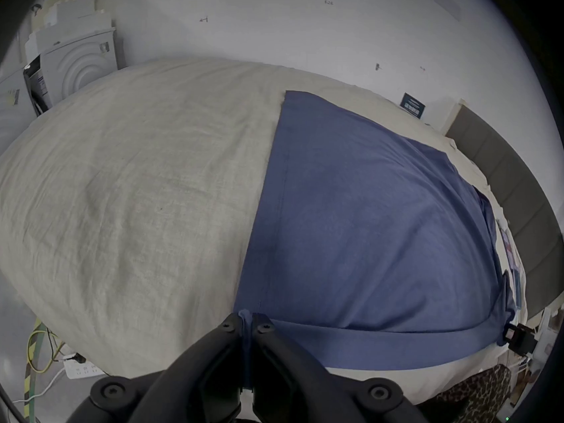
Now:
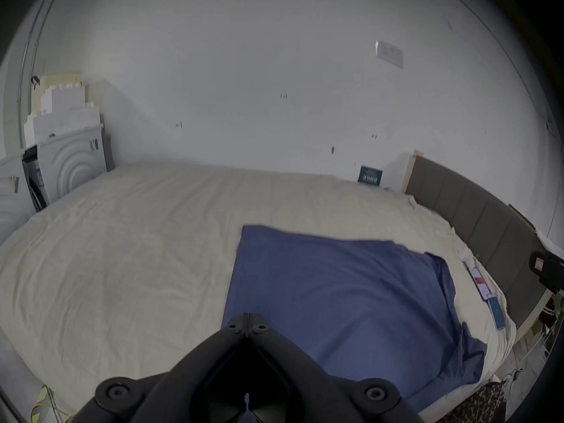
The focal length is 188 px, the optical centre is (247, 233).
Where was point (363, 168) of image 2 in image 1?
[406, 95]
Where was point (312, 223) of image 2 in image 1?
[362, 111]
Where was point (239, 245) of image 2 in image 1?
[284, 101]
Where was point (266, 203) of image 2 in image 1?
[309, 85]
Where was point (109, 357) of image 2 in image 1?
[82, 212]
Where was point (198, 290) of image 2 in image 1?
[232, 127]
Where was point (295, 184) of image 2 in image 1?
[337, 84]
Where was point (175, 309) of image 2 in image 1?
[197, 143]
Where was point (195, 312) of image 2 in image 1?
[227, 146]
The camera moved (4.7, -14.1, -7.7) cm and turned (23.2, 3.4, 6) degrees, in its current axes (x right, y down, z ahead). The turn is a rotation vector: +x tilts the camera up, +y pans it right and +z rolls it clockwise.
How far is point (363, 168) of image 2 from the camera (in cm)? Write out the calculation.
In image 1: (406, 95)
Lens distortion: too large to triangulate
Depth by eye ≈ 103.0 cm
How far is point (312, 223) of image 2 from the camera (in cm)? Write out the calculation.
In image 1: (362, 111)
Lens distortion: too large to triangulate
Depth by eye ≈ 54.8 cm
